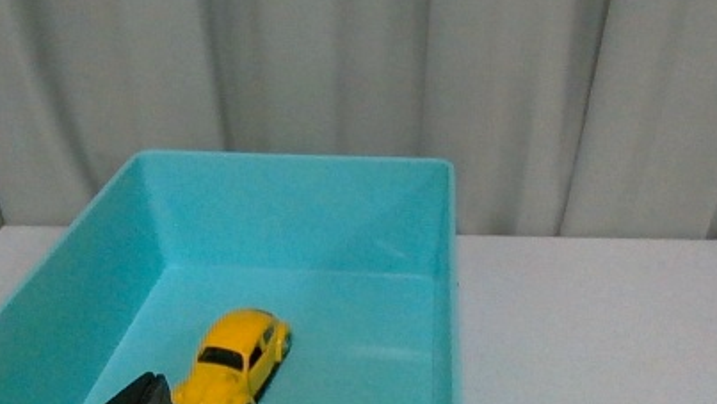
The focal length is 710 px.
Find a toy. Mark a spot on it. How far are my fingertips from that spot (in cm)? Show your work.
Where the fingertips would meet: pixel (444, 378), depth: about 10.2 cm
Toy: pixel (246, 344), depth: about 40.2 cm
Forward = object depth - fingertip depth = 40.2 - 10.2 = 30.0 cm
Right of the fingertips: about -8.6 cm
Down from the fingertips: about 4.4 cm
Straight-line distance = sqrt(forward^2 + right^2 + down^2) = sqrt(30.0^2 + (-8.6)^2 + 4.4^2) = 31.5 cm
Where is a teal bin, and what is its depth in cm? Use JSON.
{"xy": [139, 273], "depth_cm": 52.1}
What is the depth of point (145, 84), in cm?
51.2
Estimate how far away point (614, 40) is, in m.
0.490
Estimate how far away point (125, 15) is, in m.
0.484
